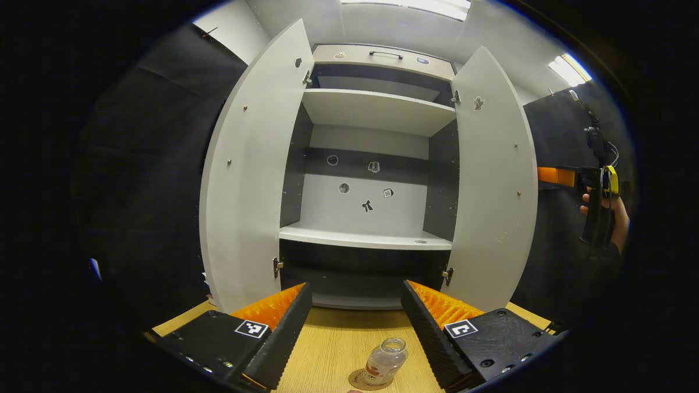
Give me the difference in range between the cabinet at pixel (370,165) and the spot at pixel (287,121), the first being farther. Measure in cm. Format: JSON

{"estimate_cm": 30.3}

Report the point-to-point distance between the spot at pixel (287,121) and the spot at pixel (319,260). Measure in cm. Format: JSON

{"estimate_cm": 56.1}

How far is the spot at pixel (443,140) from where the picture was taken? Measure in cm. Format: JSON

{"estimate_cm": 54.2}

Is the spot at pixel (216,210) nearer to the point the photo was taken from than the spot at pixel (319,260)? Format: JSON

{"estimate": true}

